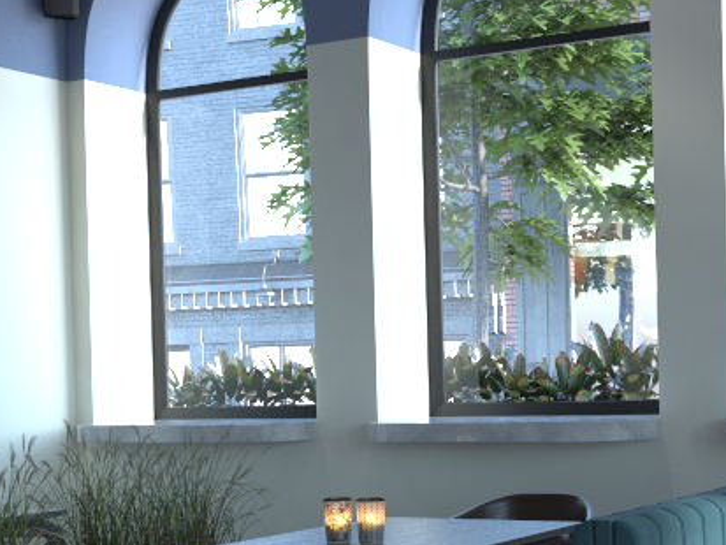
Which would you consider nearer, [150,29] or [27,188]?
[27,188]

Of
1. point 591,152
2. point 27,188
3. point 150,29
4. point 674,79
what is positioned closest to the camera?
point 674,79

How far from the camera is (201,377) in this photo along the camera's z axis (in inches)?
312

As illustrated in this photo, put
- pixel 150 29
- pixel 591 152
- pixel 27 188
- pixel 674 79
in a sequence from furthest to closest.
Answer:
pixel 150 29 > pixel 27 188 > pixel 591 152 > pixel 674 79

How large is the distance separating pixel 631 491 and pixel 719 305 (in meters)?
0.82

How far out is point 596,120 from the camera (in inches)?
270

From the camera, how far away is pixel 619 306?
677cm

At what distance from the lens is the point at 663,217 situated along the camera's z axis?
20.2 ft

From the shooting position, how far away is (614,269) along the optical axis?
268 inches

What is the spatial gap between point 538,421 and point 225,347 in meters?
2.20

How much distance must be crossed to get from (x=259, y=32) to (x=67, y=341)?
5.88ft

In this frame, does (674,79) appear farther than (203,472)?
No

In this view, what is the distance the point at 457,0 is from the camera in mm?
7253

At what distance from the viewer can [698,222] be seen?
609 cm

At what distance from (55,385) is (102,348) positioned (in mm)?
309

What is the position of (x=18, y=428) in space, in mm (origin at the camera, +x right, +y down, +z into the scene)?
(-1618, 733, 7331)

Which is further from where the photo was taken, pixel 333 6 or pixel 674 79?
pixel 333 6

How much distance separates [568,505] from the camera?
506 cm

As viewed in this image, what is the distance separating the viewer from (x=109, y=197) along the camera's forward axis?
7.84 metres

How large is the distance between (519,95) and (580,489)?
1.86m

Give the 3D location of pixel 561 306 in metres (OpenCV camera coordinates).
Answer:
(0.88, 0.15, 6.92)

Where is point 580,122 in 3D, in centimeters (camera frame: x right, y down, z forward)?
(96, -66, 691)

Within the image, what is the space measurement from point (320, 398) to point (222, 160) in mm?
1553
